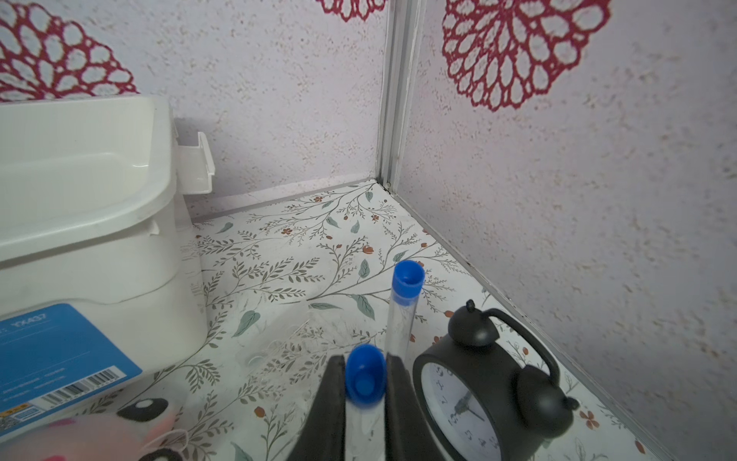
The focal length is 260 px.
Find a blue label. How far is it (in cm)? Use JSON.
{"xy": [60, 360], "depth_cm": 17.6}
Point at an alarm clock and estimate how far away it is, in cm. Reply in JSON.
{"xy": [492, 405], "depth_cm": 15.7}
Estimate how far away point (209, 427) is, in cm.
21.0
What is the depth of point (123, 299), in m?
0.173
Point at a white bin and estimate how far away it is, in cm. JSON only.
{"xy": [98, 244], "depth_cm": 14.3}
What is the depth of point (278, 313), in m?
0.290
